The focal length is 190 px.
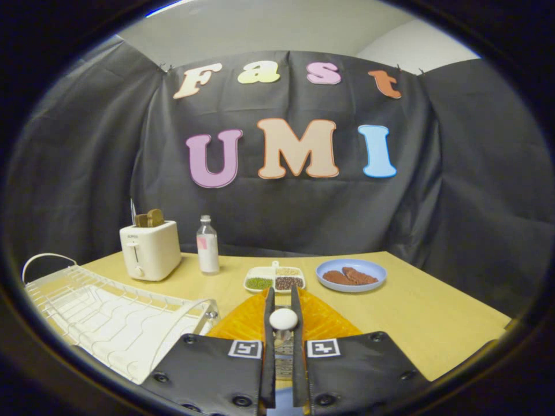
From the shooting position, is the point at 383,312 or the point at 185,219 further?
the point at 185,219

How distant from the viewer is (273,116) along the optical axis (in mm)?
811

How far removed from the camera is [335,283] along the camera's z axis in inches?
15.94

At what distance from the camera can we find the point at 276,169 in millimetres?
832

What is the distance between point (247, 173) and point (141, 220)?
51.2 cm

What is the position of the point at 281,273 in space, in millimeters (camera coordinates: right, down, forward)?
(9, 214, 509)

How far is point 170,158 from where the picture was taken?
0.84 metres

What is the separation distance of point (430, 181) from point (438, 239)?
349mm

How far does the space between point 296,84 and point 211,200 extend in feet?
2.68

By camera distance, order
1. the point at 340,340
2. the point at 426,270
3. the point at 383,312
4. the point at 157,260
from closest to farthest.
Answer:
1. the point at 340,340
2. the point at 383,312
3. the point at 157,260
4. the point at 426,270

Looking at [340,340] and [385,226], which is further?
[385,226]

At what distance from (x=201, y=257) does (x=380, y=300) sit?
0.50m

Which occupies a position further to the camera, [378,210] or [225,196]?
[225,196]

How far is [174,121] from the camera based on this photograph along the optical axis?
0.83 metres

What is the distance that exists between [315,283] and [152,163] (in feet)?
3.31

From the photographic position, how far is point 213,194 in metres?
0.86

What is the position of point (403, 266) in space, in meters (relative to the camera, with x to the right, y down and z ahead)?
(0.448, 0.234, 0.537)

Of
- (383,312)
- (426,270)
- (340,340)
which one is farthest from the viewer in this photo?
(426,270)

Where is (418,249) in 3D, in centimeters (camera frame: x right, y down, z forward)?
(68.9, 22.6, 71.9)

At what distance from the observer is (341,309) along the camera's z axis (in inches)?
12.79

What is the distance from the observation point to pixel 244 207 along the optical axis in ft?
2.82

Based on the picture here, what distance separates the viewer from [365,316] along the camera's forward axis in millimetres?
287

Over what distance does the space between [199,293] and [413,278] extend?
23.91 inches
